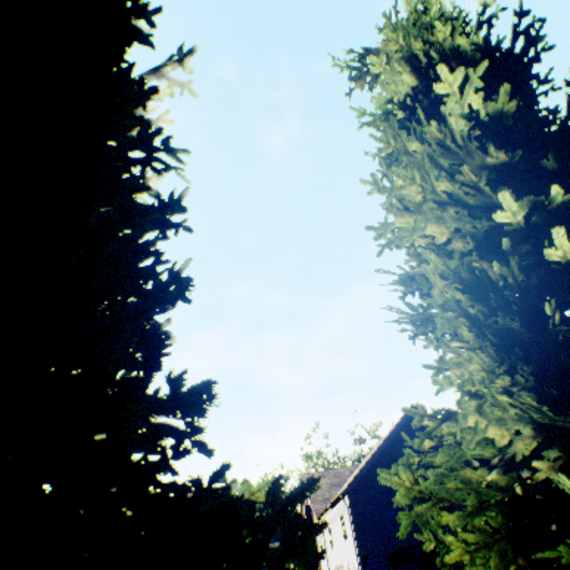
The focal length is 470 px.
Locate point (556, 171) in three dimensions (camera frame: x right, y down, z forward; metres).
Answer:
(3.33, -1.39, 5.48)

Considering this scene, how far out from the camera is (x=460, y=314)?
5129 millimetres

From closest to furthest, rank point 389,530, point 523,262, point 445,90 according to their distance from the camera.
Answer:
1. point 523,262
2. point 445,90
3. point 389,530

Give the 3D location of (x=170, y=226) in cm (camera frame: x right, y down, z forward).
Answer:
(-118, -60, 528)

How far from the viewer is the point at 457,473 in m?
4.68

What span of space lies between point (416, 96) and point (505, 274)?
4.04m

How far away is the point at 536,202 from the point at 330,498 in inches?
1417

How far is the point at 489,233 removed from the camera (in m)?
6.28

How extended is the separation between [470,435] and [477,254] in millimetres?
2537

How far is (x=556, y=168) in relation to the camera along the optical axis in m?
5.46

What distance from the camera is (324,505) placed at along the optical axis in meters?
35.4

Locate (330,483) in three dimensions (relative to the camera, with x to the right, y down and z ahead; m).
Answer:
(3.91, 16.85, 38.61)

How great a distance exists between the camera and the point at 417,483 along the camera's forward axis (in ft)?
18.6

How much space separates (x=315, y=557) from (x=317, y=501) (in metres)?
37.0

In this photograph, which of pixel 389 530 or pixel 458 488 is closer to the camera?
pixel 458 488

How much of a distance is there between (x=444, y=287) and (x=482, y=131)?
226 cm

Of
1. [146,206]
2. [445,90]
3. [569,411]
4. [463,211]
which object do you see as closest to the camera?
[146,206]

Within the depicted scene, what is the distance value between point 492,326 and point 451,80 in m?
3.49

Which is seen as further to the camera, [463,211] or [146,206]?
[463,211]

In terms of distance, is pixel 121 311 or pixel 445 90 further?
pixel 445 90

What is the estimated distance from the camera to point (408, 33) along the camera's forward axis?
24.1 feet

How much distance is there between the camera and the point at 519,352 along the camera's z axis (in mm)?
4388

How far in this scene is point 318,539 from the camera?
1431 inches
